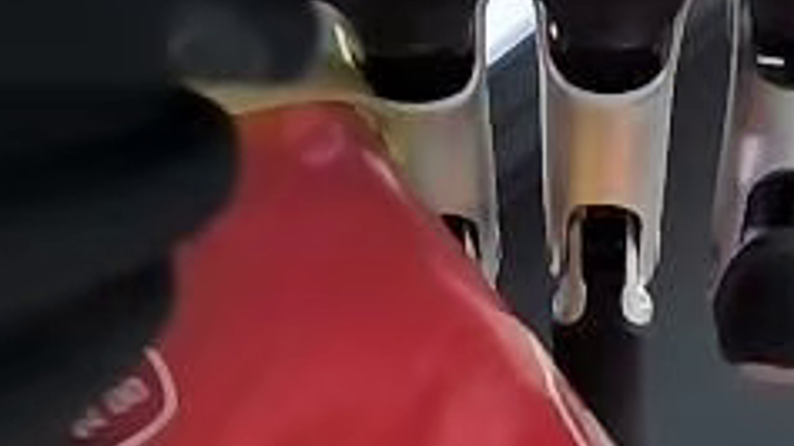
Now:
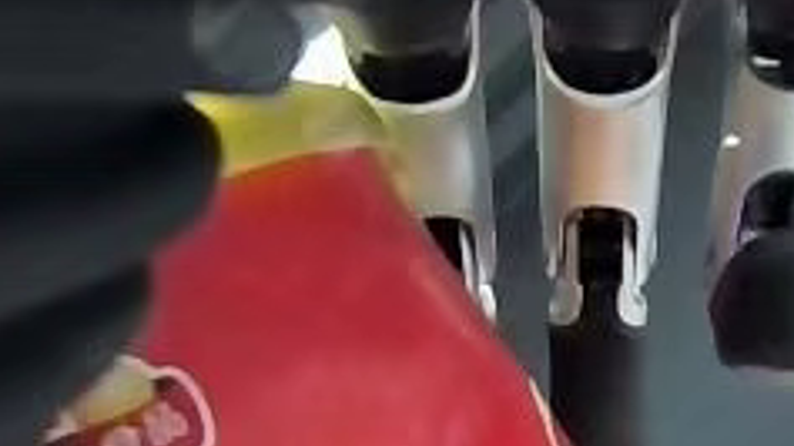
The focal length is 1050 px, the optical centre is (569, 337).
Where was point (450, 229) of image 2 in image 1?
on the gripper
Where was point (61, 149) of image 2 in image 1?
on the gripper
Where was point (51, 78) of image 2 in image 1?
on the gripper
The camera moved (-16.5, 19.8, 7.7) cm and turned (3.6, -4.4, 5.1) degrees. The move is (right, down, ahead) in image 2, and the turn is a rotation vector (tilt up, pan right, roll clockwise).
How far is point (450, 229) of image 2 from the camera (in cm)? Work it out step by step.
Match in image 1: it moves with the camera, so can't triangulate
Estimated depth ≈ 13.7 cm
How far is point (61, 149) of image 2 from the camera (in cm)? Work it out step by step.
Match in image 1: it moves with the camera, so can't triangulate
Estimated depth ≈ 6.0 cm
